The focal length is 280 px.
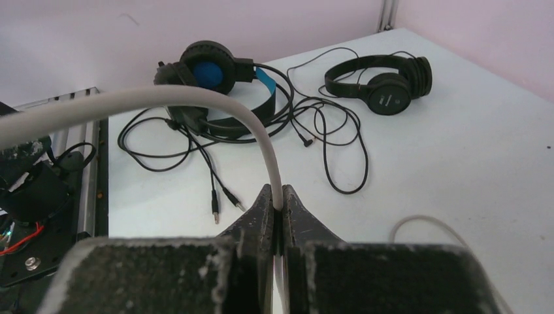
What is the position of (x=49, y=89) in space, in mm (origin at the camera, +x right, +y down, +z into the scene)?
(-461, -137, 558)

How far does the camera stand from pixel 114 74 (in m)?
0.584

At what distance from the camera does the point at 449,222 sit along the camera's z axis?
327mm

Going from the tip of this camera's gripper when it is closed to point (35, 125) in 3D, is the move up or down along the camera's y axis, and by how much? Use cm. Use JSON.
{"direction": "up", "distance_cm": 2.4}

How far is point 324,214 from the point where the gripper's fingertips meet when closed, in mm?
210

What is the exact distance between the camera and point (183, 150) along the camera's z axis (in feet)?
1.432

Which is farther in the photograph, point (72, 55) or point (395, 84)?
point (72, 55)

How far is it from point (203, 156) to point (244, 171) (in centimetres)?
6.8

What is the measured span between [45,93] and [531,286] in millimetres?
815

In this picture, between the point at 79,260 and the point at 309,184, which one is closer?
the point at 79,260

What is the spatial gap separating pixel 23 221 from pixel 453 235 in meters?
0.504

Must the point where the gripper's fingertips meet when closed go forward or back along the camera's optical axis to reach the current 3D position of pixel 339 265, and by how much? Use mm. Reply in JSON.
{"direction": "back", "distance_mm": 116}

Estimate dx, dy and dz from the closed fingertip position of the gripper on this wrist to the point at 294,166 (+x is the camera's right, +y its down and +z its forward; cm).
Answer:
(2.3, -0.5, 25.3)

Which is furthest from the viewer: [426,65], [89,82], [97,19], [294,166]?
[89,82]

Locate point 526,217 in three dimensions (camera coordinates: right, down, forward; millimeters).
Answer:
(289, 70, 325)

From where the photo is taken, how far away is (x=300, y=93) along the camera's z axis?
526mm

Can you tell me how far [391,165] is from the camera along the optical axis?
393 millimetres

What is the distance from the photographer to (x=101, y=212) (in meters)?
0.383

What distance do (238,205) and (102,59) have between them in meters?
0.446

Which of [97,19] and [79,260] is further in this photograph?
[97,19]

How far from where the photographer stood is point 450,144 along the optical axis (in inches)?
16.23

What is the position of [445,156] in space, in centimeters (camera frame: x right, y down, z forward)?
(23.6, -0.1, 39.7)

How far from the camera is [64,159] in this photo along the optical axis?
0.416 meters

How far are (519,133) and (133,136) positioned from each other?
60.9 centimetres

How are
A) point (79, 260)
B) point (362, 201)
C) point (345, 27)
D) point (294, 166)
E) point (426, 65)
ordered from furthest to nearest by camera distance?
point (345, 27) > point (426, 65) > point (294, 166) > point (362, 201) > point (79, 260)

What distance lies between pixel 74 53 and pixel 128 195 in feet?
1.141

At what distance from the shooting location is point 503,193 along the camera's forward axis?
349 millimetres
